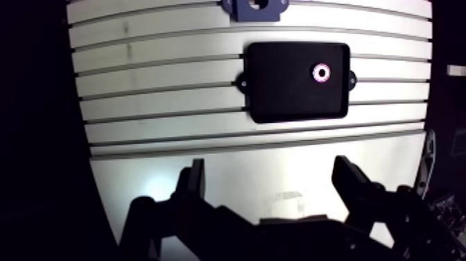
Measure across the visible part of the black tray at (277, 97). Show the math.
Actual span ≈ 15.0 cm
Edges: (295, 41), (295, 121)
Span in the image = 121 - 41 = 80 px
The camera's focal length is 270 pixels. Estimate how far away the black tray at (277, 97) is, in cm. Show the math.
Depth = focal length · actual span / span in the image = 270 · 15.0 / 80 = 50.6 cm
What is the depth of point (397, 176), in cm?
56.6
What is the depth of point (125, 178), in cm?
52.9
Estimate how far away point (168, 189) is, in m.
0.540
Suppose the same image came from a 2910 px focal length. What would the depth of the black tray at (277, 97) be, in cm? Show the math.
Depth = focal length · actual span / span in the image = 2910 · 15.0 / 80 = 545.6 cm
